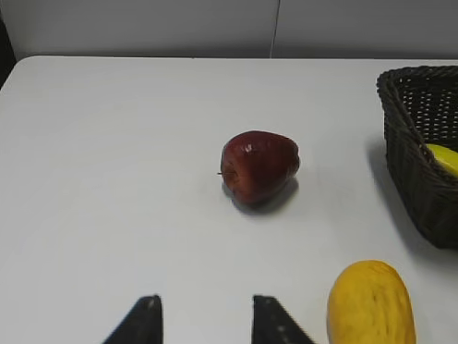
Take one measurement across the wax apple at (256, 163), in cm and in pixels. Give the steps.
True size ≈ 6.7 cm
Endpoints: (231, 138), (282, 189)
Apparent size = √((282 - 231)² + (189 - 138)²) = 72 px
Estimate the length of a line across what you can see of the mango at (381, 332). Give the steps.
True size ≈ 5.8 cm
Endpoints: (328, 332), (415, 332)
Apparent size = 415 - 328 = 87 px
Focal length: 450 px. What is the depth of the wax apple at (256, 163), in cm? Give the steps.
Distance from the camera = focal length · true size / apparent size = 450 · 6.7 / 72 = 41.9 cm
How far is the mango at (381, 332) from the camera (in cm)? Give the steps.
Distance from the camera = focal length · true size / apparent size = 450 · 5.8 / 87 = 30.0 cm
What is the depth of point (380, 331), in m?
0.30
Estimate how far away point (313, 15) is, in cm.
61.1
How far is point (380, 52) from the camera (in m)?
0.65
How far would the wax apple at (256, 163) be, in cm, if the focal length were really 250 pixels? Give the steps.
Distance from the camera = focal length · true size / apparent size = 250 · 6.7 / 72 = 23.3 cm
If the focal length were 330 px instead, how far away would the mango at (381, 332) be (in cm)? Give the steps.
Distance from the camera = focal length · true size / apparent size = 330 · 5.8 / 87 = 22.0 cm
